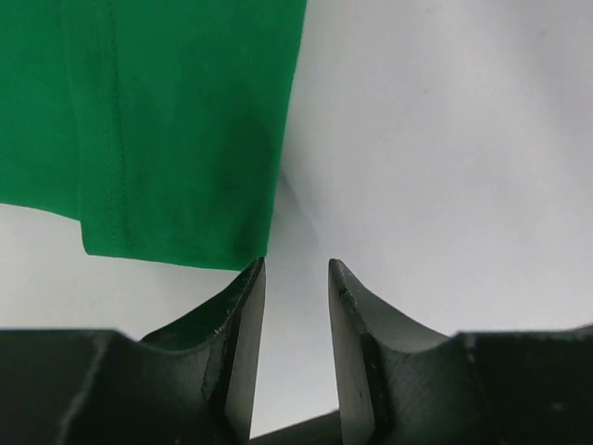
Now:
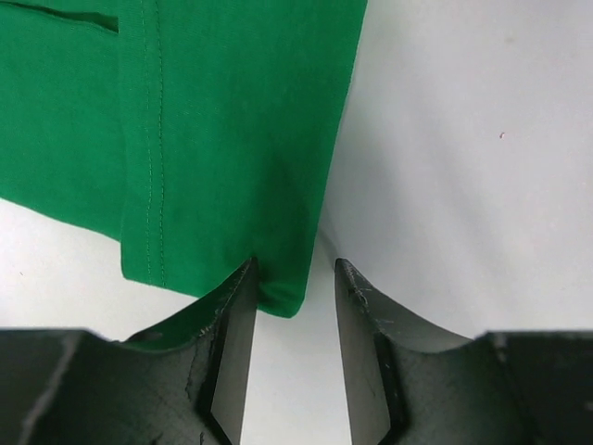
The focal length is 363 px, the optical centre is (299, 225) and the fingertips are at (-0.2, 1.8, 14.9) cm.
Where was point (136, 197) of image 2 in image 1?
[93, 169]
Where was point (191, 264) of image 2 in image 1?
[159, 231]
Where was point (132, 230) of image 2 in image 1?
[92, 202]
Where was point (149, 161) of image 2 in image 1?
[105, 130]
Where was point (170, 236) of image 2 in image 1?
[135, 205]
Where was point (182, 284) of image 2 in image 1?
[151, 252]
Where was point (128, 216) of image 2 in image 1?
[85, 188]
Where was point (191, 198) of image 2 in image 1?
[153, 164]
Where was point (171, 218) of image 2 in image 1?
[135, 186]
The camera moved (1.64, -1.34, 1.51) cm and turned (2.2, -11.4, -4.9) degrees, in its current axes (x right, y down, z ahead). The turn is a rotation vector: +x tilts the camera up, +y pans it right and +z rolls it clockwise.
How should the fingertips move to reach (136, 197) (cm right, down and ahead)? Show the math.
Match in image 1: (93, 169)
Lens distortion: small
Without the rotation = (93, 169) rotated by (-2.2, 11.4, 4.9) degrees = (185, 174)
Disparity in x = 185 - 136 = 49 px
Pixels from centre = 185 - 299 = -114 px
Depth = (focal length × move right - pixels from centre × move ahead) / disparity = (363 × 1.64 - (-114) × 1.51) / 49 = (595.32 - (-172.14)) / 49 = 767.46 / 49 = 15.7 cm
Right of the camera = (x - centre x) × depth / focal length = (136 - 299) × 15.7 / 363 = -7.0 cm
Down from the camera = (y - centre y) × depth / focal length = (197 - 225) × 15.7 / 363 = -1.2 cm
From the fingertips = (right, down, depth) - fingertips = (-7.0, -1.2, 15.7) - (-0.2, 1.8, 14.9) = (-6.8, -3.0, 0.8) cm
Between the fingers? no
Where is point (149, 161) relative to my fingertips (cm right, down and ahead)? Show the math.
Match in image 1: (105, 130)
Lens distortion: small
Without the rotation = (105, 130) rotated by (-2.2, 11.4, 4.9) degrees = (198, 140)
Disparity in x = 198 - 149 = 49 px
Pixels from centre = 198 - 299 = -101 px
Depth = (focal length × move right - pixels from centre × move ahead) / disparity = (363 × 1.64 - (-101) × 1.51) / 49 = (595.32 - (-152.51)) / 49 = 747.83 / 49 = 15.3 cm
Right of the camera = (x - centre x) × depth / focal length = (149 - 299) × 15.3 / 363 = -6.3 cm
Down from the camera = (y - centre y) × depth / focal length = (161 - 225) × 15.3 / 363 = -2.7 cm
From the fingertips = (right, down, depth) - fingertips = (-6.3, -2.7, 15.3) - (-0.2, 1.8, 14.9) = (-6.1, -4.5, 0.4) cm
Between the fingers? no
